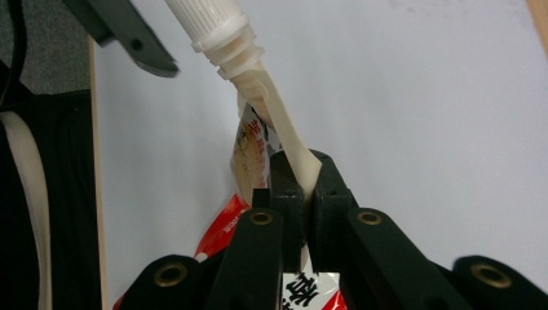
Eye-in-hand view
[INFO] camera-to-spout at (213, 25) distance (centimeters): 6.2
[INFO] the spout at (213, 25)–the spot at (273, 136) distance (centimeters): 5.0
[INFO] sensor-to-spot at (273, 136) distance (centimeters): 10.5
